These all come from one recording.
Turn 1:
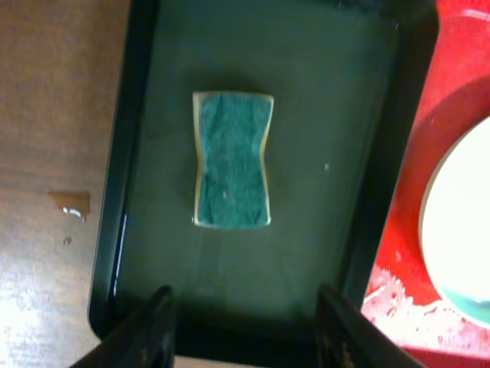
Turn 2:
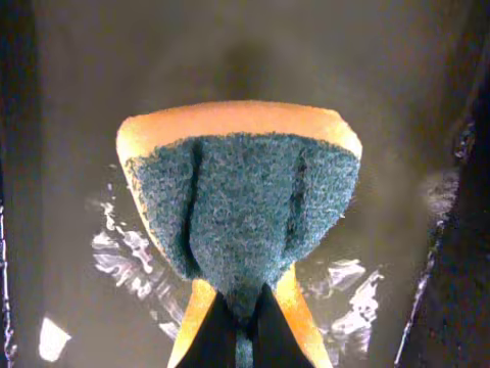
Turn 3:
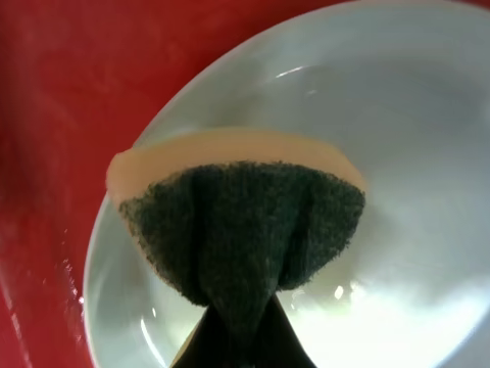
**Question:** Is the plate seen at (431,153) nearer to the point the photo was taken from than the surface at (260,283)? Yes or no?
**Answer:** No

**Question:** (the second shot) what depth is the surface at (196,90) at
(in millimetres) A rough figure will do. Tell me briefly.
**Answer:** 119 millimeters, roughly.

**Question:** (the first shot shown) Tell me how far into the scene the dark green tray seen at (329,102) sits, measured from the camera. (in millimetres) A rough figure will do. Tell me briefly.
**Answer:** I'd say 246 millimeters.

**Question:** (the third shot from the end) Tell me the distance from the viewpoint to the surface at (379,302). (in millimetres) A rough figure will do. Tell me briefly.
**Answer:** 279 millimeters, roughly.

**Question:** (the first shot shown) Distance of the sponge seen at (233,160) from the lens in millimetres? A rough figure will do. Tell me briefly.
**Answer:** It's 224 millimeters away.

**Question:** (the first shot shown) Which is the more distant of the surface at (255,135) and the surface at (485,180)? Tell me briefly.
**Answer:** The farther one is the surface at (485,180).

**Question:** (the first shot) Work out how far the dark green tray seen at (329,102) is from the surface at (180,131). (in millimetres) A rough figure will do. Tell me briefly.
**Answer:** Just about 113 millimeters.

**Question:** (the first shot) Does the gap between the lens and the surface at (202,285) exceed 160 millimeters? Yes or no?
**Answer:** Yes

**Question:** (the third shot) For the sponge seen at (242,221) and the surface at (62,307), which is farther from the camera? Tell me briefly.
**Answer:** Looks like the surface at (62,307).

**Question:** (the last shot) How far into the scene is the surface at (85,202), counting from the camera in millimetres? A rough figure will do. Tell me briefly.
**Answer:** I'd say 111 millimeters.

